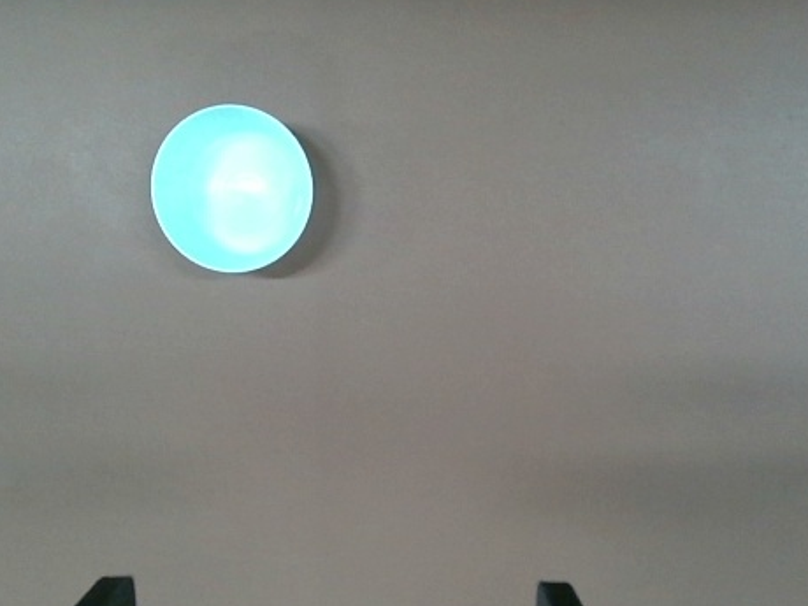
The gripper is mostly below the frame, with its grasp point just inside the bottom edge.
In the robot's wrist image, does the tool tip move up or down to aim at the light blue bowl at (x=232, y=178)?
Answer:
Up, in the camera frame.
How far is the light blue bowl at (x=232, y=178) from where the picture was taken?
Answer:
The light blue bowl at (x=232, y=178) sits about 52.9 cm away.
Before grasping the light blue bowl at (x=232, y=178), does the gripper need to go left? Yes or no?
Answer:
yes
